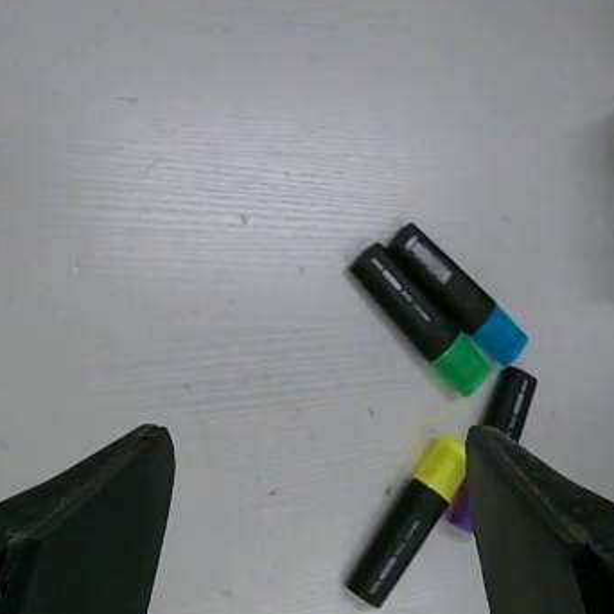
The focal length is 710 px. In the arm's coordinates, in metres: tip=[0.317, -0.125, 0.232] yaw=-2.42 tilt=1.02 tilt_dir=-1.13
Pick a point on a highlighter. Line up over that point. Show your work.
Highlighter: pixel (437, 478)
Spot straight below the gripper: (153, 424)
Error right in the picture ≈ 0.158 m
Error up in the picture ≈ -0.034 m
Picture right, in the arm's axes = (cos(yaw), sin(yaw)) = (cos(-2.42), sin(-2.42)) = (-0.751, -0.661)
Picture up, in the arm's axes = (-sin(yaw), cos(yaw)) = (0.661, -0.751)
Move = error right · picture right + error up · picture up = 0.158 · (-0.751, -0.661) + (-0.034) · (0.661, -0.751) = (-0.141, -0.079) m
Goal = tip + move = (0.317, -0.125) + (-0.141, -0.079) = (0.176, -0.204) m
Length of the move = √((-0.141)² + (-0.079)²) = 0.162 m
Lined up before the move (within 0.02 m)? 0.162 ≥ 0.02, so no
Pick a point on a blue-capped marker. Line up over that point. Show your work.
Blue-capped marker: pixel (437, 273)
Spot straight below the gripper: (153, 424)
Error right in the picture ≈ 0.157 m
Error up in the picture ≈ 0.084 m
Picture right, in the arm's axes = (cos(yaw), sin(yaw)) = (cos(-2.42), sin(-2.42)) = (-0.751, -0.661)
Picture up, in the arm's axes = (-sin(yaw), cos(yaw)) = (0.661, -0.751)
Move = error right · picture right + error up · picture up = 0.157 · (-0.751, -0.661) + 0.084 · (0.661, -0.751) = (-0.062, -0.167) m
Goal = tip + move = (0.317, -0.125) + (-0.062, -0.167) = (0.255, -0.292) m
Length of the move = √((-0.062)² + (-0.167)²) = 0.178 m
Lined up before the move (within 0.02 m)? 0.178 ≥ 0.02, so no
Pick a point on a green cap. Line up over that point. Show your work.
Green cap: pixel (460, 363)
Spot straight below the gripper: (153, 424)
Error right in the picture ≈ 0.173 m
Error up in the picture ≈ 0.033 m
Picture right, in the arm's axes = (cos(yaw), sin(yaw)) = (cos(-2.42), sin(-2.42)) = (-0.751, -0.661)
Picture up, in the arm's axes = (-sin(yaw), cos(yaw)) = (0.661, -0.751)
Move = error right · picture right + error up · picture up = 0.173 · (-0.751, -0.661) + 0.033 · (0.661, -0.751) = (-0.108, -0.139) m
Goal = tip + move = (0.317, -0.125) + (-0.108, -0.139) = (0.209, -0.264) m
Length of the move = √((-0.108)² + (-0.139)²) = 0.176 m
Lined up before the move (within 0.02 m)? 0.176 ≥ 0.02, so no
